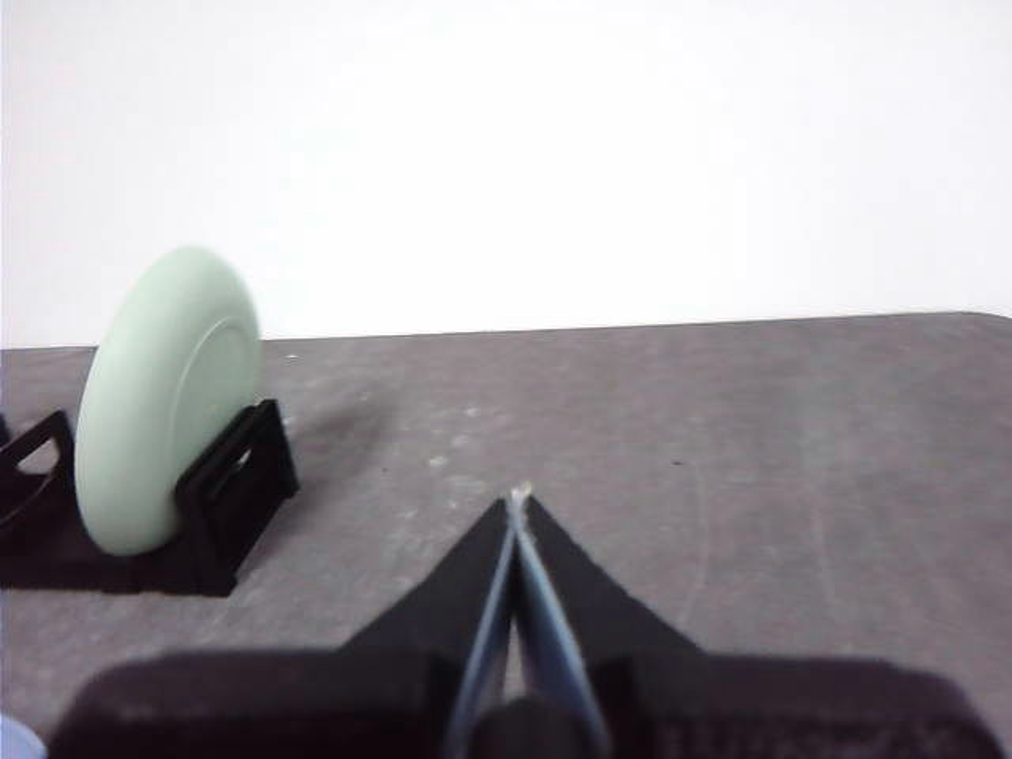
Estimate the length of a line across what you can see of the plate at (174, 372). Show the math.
True size ≈ 17.1 cm
Edge pixels: (85, 528), (234, 273)
Size in pixels = √((234 - 85)² + (528 - 273)²) = 295 px
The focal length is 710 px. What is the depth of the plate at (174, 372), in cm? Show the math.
Depth = focal length × true size / size in pixels = 710 × 17.1 / 295 = 41.2 cm
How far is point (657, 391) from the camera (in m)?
0.643
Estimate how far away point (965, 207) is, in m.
0.718
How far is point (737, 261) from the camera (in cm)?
75.9
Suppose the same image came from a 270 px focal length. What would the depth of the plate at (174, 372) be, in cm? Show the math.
Depth = focal length × true size / size in pixels = 270 × 17.1 / 295 = 15.7 cm
